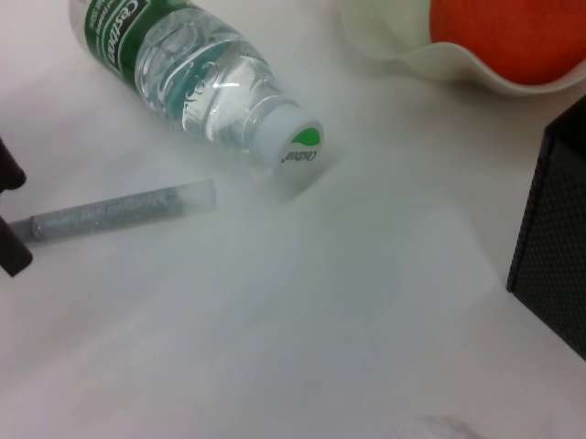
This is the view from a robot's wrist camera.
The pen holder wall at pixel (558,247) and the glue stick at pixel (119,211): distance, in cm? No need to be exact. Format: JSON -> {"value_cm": 21}
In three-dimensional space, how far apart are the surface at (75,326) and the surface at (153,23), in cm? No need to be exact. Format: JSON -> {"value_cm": 16}
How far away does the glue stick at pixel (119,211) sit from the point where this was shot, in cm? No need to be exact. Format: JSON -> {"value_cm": 30}
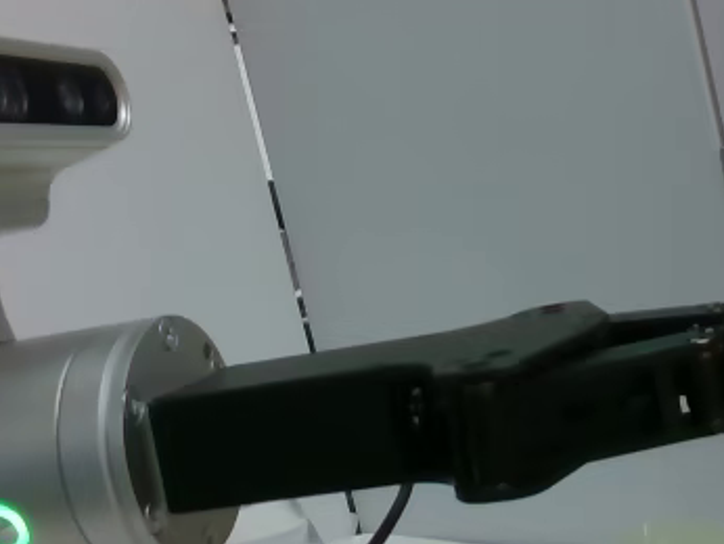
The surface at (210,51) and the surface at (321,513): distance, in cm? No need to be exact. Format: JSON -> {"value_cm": 34}
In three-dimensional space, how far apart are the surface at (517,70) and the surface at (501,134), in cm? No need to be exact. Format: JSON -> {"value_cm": 4}
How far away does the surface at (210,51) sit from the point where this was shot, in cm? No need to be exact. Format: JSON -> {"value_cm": 91}
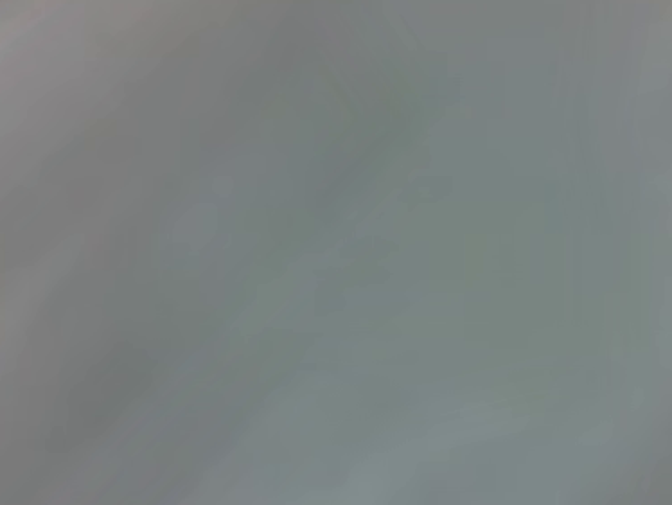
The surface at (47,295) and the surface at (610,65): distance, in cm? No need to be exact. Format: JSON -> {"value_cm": 13}
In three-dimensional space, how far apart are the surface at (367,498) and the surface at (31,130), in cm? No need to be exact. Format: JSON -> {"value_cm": 11}
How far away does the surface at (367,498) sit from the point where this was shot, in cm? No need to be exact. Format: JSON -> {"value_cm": 21}
